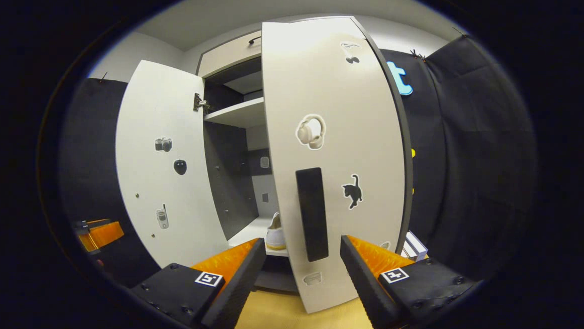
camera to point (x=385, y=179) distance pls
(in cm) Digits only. 25.8
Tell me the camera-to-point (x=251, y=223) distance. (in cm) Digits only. 61.3
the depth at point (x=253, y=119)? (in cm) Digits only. 52.9
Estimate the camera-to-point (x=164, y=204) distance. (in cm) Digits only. 25.3
